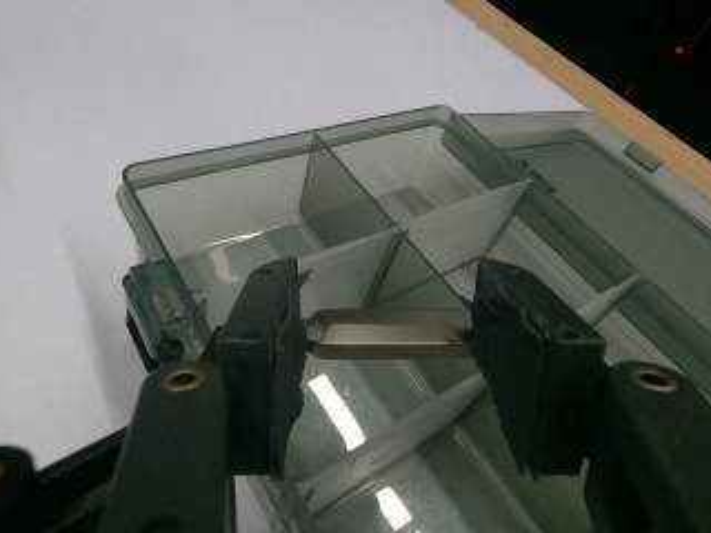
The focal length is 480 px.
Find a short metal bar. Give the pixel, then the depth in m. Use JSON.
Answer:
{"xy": [387, 332], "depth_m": 0.091}

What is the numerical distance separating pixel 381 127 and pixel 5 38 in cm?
19.4

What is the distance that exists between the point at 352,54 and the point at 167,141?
14.3 cm

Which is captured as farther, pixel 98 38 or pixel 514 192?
pixel 98 38

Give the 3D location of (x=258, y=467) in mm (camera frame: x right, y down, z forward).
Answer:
(-15, 30, 73)

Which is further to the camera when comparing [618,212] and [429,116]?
[618,212]

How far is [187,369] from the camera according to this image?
6.8 centimetres

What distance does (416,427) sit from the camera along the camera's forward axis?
0.114m

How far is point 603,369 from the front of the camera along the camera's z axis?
7.0cm

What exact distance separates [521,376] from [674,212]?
234mm

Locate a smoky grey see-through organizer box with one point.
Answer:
(209, 189)

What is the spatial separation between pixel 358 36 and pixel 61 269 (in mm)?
244

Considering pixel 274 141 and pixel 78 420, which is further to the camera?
pixel 274 141

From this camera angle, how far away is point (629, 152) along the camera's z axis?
0.909 feet

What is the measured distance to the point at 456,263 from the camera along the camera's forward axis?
0.192m

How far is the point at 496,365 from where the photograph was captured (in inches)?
3.32

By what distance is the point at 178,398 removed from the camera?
62 millimetres

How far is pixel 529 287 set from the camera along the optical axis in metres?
0.085

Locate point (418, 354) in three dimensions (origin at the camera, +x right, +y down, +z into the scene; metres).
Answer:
(0.012, 0.016, 0.091)
